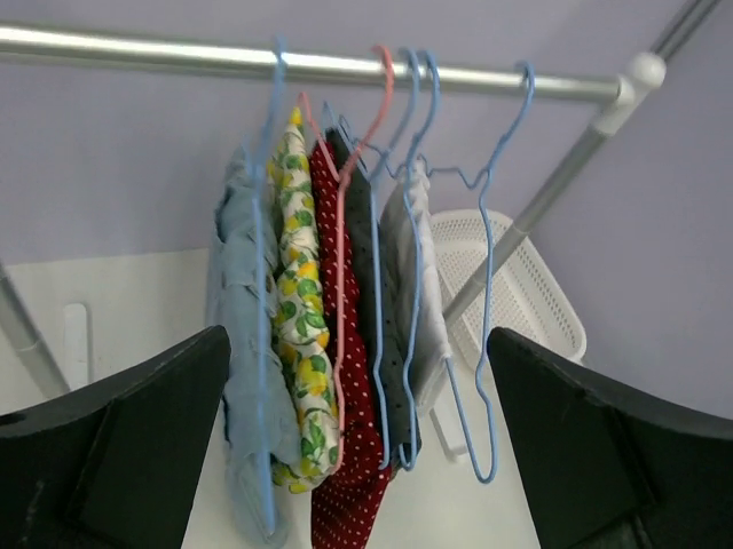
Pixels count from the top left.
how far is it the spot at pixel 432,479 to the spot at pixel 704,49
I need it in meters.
The spot at pixel 704,49 lies at a distance from the spot at pixel 432,479 of about 0.795 meters.

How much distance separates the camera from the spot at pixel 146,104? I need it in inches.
The camera sees the spot at pixel 146,104 at a depth of 21.4 inches.

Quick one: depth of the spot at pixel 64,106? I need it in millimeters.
The spot at pixel 64,106 lies at roughly 513 millimeters from the camera.

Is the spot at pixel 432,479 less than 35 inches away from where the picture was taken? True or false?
True.

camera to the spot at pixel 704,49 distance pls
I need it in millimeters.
The z-distance from the camera to the spot at pixel 704,49 is 696 millimeters.

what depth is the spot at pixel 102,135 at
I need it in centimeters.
The spot at pixel 102,135 sits 55.6 centimeters from the camera.

